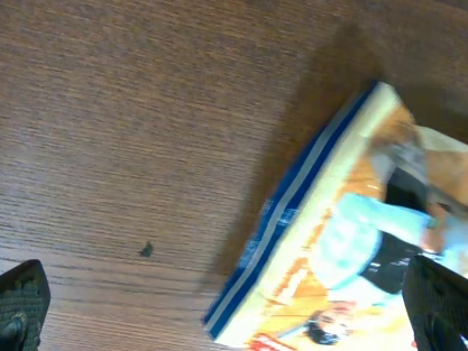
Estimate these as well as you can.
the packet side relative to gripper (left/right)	right
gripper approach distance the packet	4.2 centimetres
